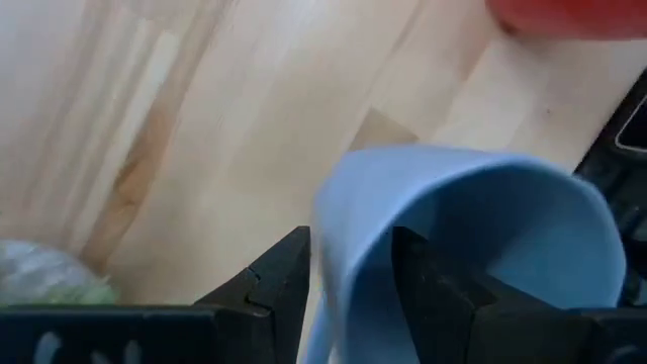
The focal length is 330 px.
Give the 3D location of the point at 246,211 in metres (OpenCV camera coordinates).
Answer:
(-0.042, 0.014, 0.174)

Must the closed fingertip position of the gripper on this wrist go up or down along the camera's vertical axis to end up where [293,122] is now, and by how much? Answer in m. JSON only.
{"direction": "up", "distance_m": 0.051}

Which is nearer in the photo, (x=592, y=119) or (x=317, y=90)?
(x=317, y=90)

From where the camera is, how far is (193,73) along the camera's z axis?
15.3 centimetres

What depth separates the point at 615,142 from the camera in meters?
0.19

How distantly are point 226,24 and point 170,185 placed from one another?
8.2 centimetres

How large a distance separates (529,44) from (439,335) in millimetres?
174

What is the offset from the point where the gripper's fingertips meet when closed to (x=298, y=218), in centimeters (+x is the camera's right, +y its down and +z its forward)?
(-2.5, -0.1, 7.0)

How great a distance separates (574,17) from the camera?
121mm

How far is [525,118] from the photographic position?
188mm

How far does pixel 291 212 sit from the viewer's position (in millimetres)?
178

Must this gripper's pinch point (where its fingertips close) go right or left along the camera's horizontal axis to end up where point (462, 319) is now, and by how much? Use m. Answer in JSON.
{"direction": "right", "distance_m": 0.017}

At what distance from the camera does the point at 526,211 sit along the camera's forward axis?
122 millimetres

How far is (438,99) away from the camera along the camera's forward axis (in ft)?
0.58

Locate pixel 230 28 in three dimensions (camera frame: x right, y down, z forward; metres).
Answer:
(-0.044, -0.072, 0.151)

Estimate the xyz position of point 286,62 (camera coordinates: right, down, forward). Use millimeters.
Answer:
(-19, -60, 159)

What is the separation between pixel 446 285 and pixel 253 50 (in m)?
0.14

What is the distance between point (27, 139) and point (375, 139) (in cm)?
16.5

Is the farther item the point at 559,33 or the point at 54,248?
the point at 54,248

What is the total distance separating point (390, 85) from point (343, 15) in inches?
1.63

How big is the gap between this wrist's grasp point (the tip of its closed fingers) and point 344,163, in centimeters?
6.5

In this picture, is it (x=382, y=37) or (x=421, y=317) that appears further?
(x=382, y=37)

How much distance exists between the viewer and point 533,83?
7.22 inches

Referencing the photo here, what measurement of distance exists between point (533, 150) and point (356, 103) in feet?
0.37

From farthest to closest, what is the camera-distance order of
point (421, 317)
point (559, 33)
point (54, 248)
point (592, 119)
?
point (592, 119) → point (54, 248) → point (559, 33) → point (421, 317)

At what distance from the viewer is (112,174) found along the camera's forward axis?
157mm

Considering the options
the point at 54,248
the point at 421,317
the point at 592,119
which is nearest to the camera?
the point at 421,317
